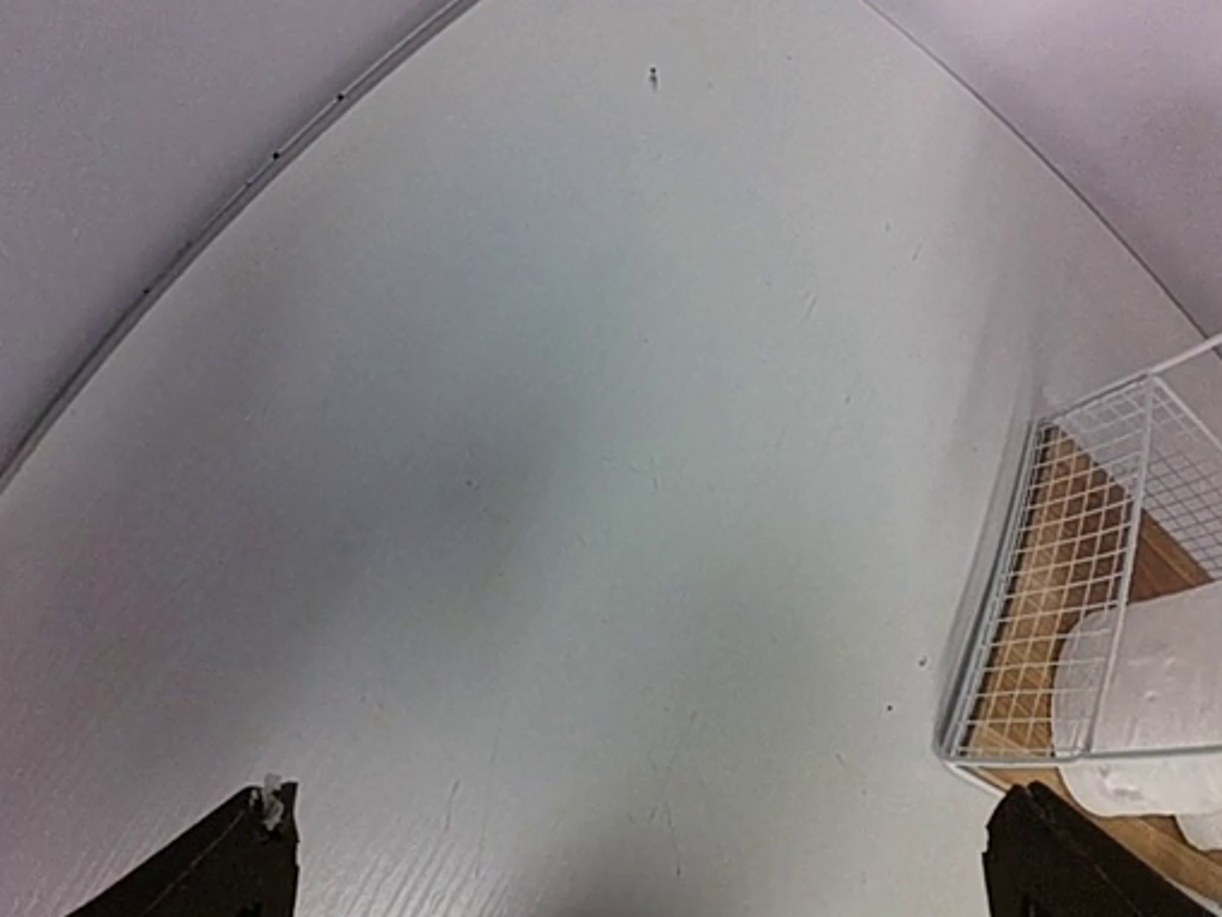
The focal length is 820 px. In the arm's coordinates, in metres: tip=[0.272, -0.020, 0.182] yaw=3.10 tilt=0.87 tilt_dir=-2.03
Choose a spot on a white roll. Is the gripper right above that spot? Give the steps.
White roll: pixel (1213, 666)
Spot straight below the gripper: (406, 749)
Gap right in the picture ≈ 0.285 m
Gap up in the picture ≈ 0.014 m
Picture right, in the arm's axes = (cos(yaw), sin(yaw)) = (cos(3.10), sin(3.10)) = (-0.999, 0.042)
Picture up, in the arm's axes = (-sin(yaw), cos(yaw)) = (-0.042, -0.999)
Move = gap right × picture right + gap up × picture up = 0.285 × (-0.999, 0.042) + 0.014 × (-0.042, -0.999) = (-0.285, -0.002) m
Target = tip + move = (0.272, -0.020) + (-0.285, -0.002) = (-0.013, -0.022) m
Distance to move = √((-0.285)² + (-0.002)²) = 0.285 m
Lined up (within 0.02 m)? 0.285 ≥ 0.02, so no
